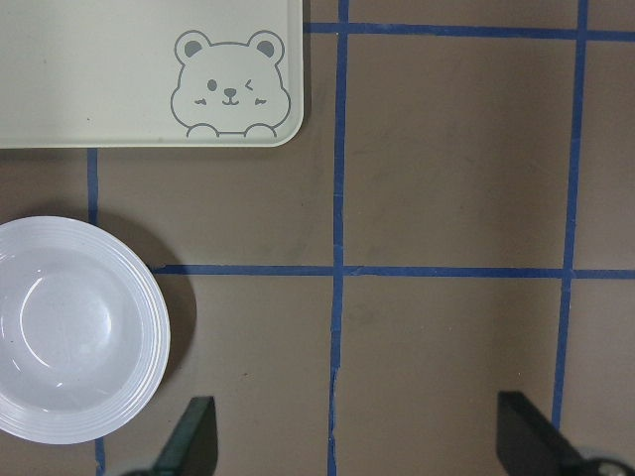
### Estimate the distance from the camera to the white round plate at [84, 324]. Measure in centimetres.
Around 46.5 cm.

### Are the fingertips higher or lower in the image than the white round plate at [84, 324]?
Lower.

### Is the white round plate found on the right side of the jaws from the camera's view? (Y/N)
N

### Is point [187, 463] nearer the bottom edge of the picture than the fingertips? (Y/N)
Y.

